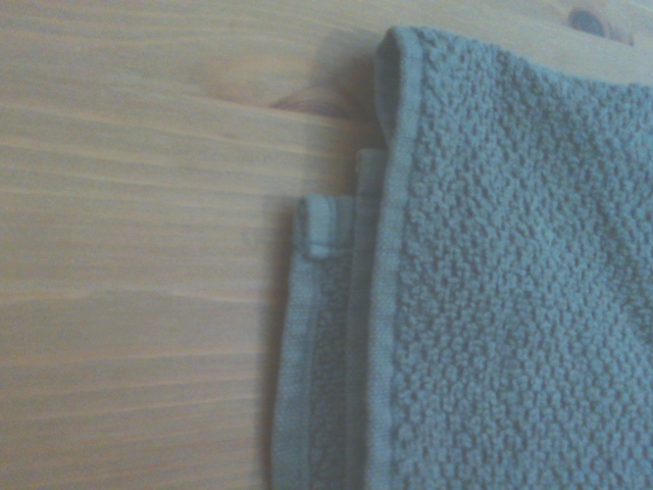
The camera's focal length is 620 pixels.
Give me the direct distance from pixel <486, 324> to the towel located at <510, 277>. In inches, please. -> Best guess: 0.6 in.
